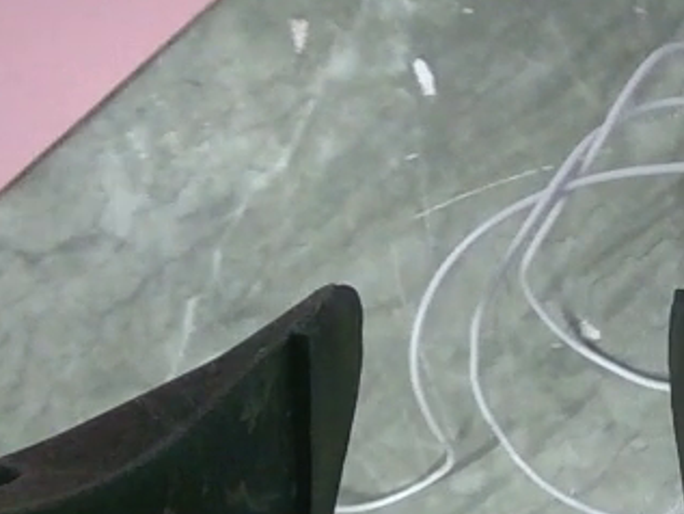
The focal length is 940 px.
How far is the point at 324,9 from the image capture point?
0.706ft

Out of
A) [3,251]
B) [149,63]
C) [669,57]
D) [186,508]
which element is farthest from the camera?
[3,251]

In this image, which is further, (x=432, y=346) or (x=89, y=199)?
(x=89, y=199)

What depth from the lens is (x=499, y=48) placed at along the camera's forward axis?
0.20m

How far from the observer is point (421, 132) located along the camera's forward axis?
0.21 metres

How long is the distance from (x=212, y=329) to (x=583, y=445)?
0.316 ft

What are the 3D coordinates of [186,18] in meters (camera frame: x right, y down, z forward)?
(-0.035, -0.056, 0.230)

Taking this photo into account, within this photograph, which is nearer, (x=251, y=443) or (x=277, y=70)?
(x=251, y=443)

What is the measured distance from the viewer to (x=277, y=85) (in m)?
0.22

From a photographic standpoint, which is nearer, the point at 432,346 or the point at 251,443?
the point at 251,443

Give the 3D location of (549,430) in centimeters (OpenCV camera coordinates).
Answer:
(4.8, 4.0, 21.3)

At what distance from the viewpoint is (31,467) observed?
86 millimetres

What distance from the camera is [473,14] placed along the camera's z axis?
200 millimetres

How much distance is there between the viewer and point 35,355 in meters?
0.27

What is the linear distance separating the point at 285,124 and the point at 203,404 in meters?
0.13

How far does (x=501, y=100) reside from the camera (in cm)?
20.1

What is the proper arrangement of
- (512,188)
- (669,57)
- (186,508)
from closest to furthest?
(186,508), (669,57), (512,188)

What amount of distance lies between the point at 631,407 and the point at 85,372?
144mm

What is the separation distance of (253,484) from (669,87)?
0.13 metres

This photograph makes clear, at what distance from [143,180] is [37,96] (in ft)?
0.11

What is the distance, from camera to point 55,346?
10.59 inches

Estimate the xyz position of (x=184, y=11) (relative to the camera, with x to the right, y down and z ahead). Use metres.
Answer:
(-0.036, -0.058, 0.230)

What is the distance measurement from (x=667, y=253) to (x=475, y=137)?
0.05 metres
